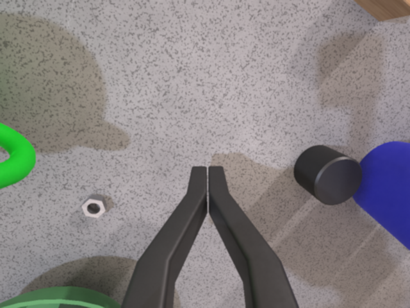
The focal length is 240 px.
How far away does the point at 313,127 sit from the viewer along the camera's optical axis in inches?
6.95

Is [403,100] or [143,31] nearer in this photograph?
[143,31]

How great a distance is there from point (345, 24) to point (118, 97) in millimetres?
150

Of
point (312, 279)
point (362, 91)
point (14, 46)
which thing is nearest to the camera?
point (14, 46)

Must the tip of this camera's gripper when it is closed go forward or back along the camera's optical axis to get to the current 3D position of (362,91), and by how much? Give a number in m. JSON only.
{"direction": "forward", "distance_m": 0.027}

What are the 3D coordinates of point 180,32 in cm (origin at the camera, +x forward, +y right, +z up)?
(14.0, -1.4, 7.0)

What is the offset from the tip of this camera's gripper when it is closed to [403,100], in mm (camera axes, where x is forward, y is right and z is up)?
(36, 147, 55)

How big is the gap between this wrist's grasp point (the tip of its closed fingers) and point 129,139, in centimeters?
5.5

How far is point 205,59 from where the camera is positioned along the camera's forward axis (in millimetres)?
147

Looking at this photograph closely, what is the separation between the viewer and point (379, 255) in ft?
0.774

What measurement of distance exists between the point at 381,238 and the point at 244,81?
0.661 ft

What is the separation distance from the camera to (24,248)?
0.541 feet

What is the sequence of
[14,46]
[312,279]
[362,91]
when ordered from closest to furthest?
[14,46]
[362,91]
[312,279]

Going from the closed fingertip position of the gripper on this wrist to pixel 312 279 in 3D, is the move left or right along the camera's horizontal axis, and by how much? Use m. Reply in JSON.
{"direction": "right", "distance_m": 0.100}

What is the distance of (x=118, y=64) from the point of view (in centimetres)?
13.9

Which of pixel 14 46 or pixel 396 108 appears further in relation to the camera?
pixel 396 108

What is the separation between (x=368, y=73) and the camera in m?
0.171

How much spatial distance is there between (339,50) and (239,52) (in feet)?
0.227

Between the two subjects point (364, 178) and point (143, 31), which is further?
point (364, 178)

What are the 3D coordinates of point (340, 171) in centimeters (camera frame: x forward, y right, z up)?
(15.9, 8.8, -1.1)

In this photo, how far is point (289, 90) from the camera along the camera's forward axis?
16.4 centimetres

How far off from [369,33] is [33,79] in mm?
208

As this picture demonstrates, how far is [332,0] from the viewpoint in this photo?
0.492 feet

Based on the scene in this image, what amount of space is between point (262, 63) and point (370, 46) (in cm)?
7.7

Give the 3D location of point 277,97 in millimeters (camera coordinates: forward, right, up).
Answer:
(164, 49, 38)

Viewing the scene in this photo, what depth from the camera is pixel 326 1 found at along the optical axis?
150 millimetres

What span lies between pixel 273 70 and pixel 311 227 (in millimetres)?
135
